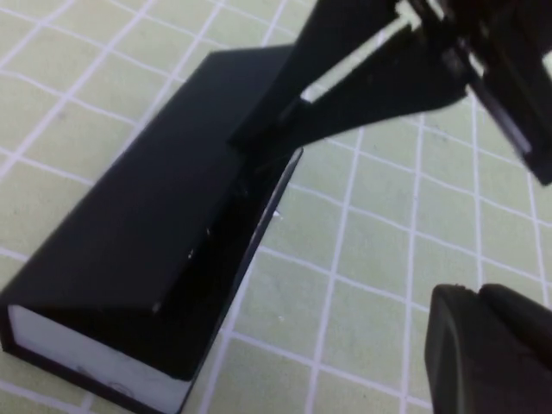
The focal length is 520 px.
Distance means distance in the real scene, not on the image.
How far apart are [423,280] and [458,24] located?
0.150 metres

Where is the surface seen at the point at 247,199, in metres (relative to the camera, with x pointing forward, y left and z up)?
(0.205, 0.010, 0.006)

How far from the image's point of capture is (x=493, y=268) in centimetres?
28.3

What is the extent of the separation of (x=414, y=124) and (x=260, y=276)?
0.557 ft

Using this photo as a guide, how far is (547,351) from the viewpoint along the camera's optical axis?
3.28 inches

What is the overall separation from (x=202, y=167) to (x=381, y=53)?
0.071 m

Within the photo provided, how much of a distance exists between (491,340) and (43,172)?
0.208 meters

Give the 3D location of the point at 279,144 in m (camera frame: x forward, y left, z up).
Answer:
(0.173, -0.002, 0.023)

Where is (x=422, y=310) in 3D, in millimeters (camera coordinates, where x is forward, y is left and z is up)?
(251, -72, -46)

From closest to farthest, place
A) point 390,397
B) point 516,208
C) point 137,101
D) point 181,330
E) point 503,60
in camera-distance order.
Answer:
point 503,60, point 181,330, point 390,397, point 137,101, point 516,208

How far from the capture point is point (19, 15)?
0.297 meters

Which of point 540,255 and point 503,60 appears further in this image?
point 540,255

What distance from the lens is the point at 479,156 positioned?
1.120 feet

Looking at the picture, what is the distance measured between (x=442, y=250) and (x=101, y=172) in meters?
0.179

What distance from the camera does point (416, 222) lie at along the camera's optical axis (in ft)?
0.948

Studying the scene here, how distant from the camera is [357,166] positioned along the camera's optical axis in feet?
0.998

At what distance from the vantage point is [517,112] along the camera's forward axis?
0.492 feet

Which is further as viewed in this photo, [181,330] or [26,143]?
[26,143]

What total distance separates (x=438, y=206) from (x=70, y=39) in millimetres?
230

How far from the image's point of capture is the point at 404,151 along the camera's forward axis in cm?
32.5

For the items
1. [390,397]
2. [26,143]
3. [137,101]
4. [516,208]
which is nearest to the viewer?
[390,397]

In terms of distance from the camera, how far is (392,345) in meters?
0.232
